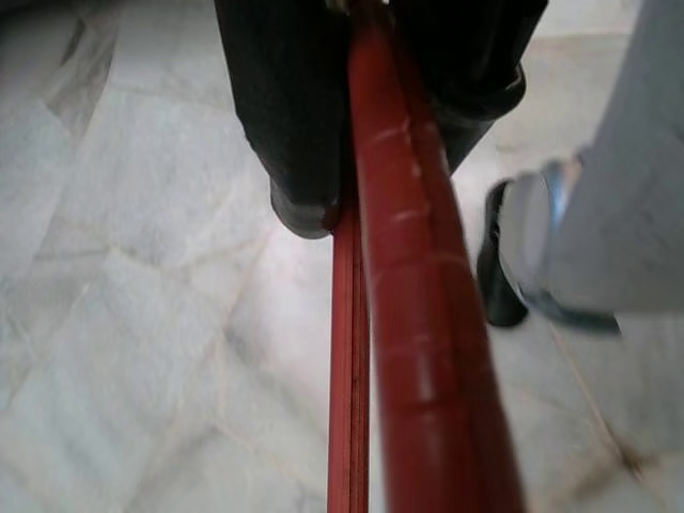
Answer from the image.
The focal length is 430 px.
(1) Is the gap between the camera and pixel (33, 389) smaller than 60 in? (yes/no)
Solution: yes
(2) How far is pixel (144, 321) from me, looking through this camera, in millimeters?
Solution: Looks like 633 mm.
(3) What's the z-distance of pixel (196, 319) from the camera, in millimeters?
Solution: Looks like 624 mm.
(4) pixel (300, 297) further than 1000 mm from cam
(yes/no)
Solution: no
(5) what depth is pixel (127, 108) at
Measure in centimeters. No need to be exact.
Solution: Estimated at 74 cm.
